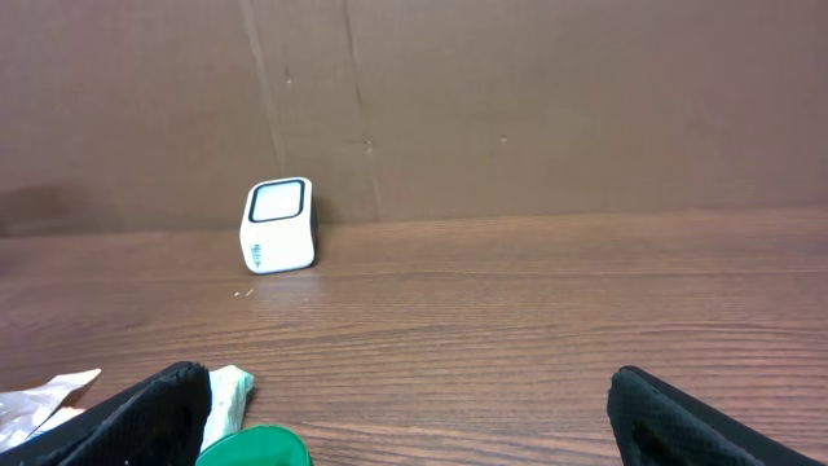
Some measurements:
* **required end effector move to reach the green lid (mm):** left: 71, down: 110 and forward: 70
